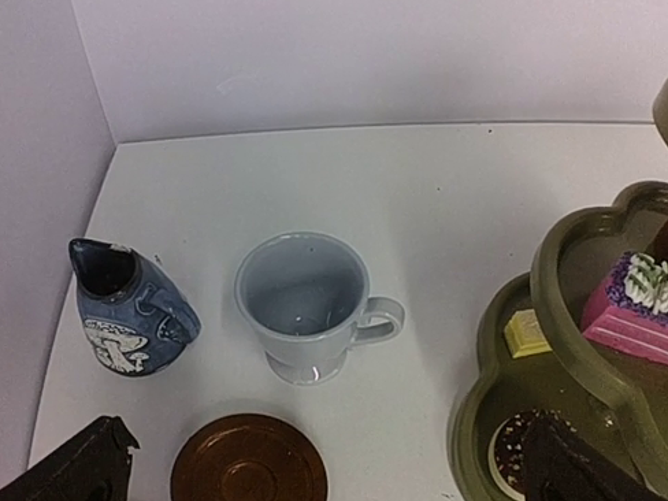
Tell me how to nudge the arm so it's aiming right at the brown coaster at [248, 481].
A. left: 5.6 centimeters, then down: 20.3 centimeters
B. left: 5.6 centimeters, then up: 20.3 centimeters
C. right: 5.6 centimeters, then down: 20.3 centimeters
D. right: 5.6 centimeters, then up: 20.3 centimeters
A. left: 5.6 centimeters, then down: 20.3 centimeters
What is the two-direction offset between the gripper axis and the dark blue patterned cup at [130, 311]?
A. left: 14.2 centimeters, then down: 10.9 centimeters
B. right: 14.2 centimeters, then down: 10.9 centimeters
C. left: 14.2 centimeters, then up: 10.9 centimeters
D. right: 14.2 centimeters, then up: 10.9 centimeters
A. left: 14.2 centimeters, then down: 10.9 centimeters
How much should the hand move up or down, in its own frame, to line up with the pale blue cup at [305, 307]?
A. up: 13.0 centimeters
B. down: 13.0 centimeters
B. down: 13.0 centimeters
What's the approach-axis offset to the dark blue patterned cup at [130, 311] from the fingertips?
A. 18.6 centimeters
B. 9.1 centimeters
A. 18.6 centimeters
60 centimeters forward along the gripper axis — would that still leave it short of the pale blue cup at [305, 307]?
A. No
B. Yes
A. No
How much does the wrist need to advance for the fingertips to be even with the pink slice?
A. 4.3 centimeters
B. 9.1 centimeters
B. 9.1 centimeters
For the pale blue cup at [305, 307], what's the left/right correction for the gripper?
left: 1.8 centimeters
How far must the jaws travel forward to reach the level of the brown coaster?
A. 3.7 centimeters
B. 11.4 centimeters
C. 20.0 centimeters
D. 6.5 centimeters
B. 11.4 centimeters
